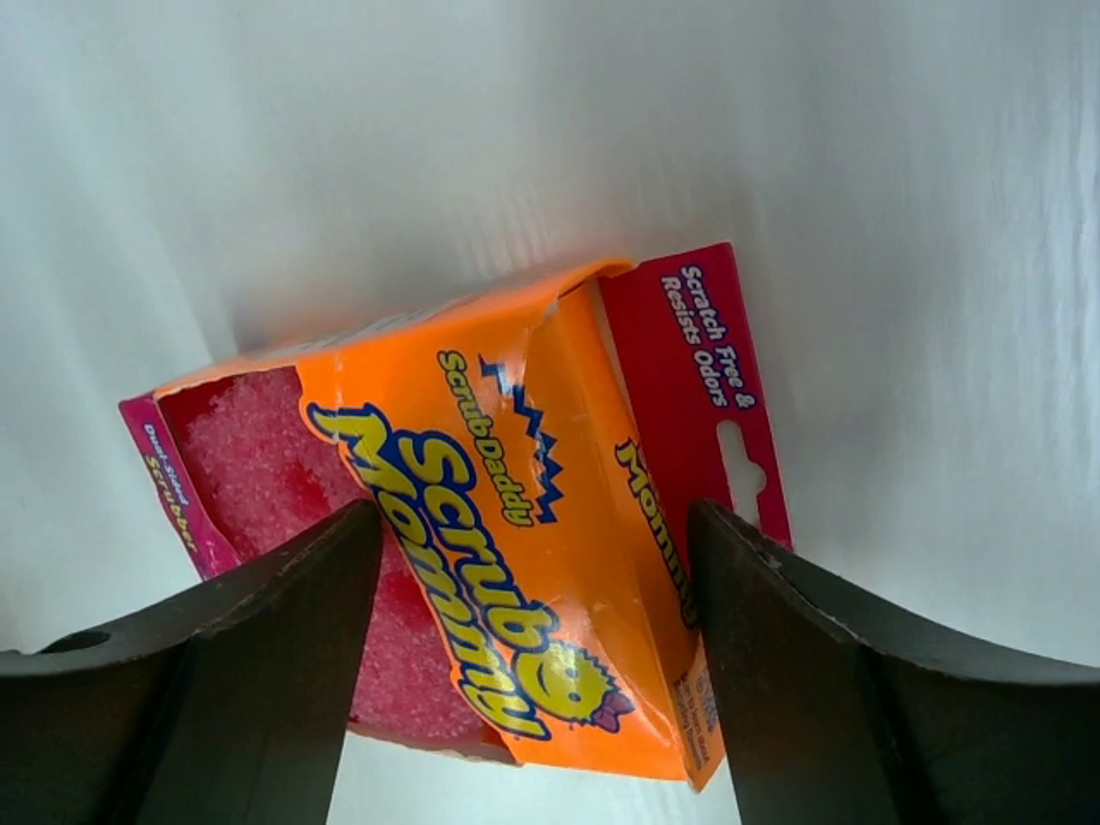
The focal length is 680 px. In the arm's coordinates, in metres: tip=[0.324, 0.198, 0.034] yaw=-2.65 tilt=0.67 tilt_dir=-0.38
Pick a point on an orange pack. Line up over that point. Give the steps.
Orange pack: at (478, 413)
Spot straight below the gripper: (533, 509)
Offset right in the image ≈ 0.001 m
Offset up in the image ≈ 0.030 m
Image right, in the arm's axes = (cos(yaw), sin(yaw)) = (cos(-2.65), sin(-2.65)) = (-0.882, -0.472)
Image up, in the arm's axes = (-sin(yaw), cos(yaw)) = (0.472, -0.882)
Move = offset right × image right + offset up × image up = 0.001 × (-0.882, -0.472) + 0.030 × (0.472, -0.882) = (0.013, -0.027) m
Goal = tip + move = (0.324, 0.198) + (0.013, -0.027) = (0.337, 0.171) m
Distance to move = √(0.013² + (-0.027)²) = 0.030 m
Lined up to begin with (within 0.02 m)? 0.030 ≥ 0.02, so no
